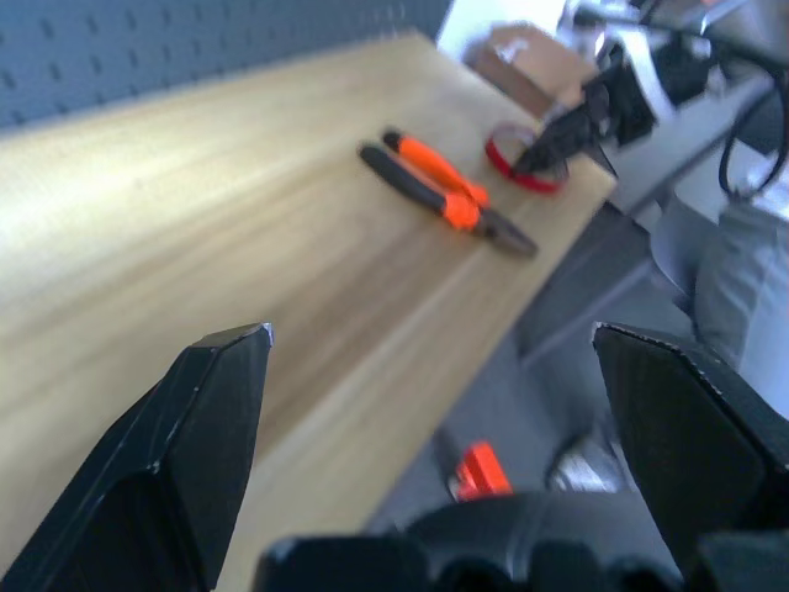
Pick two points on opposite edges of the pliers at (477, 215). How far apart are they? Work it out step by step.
Actual size ≈ 14.8 cm
Edges: (387, 149), (532, 255)
Size in pixels = √((532 − 387)² + (255 − 149)²) = 180 px
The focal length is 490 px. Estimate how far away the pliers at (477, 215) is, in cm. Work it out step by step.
Distance = focal length × actual size / size in pixels = 490 × 14.8 / 180 = 40.3 cm
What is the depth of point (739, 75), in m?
0.30
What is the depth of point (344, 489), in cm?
22.6
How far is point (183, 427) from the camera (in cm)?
6.5
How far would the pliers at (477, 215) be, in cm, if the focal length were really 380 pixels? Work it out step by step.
Distance = focal length × actual size / size in pixels = 380 × 14.8 / 180 = 31.2 cm
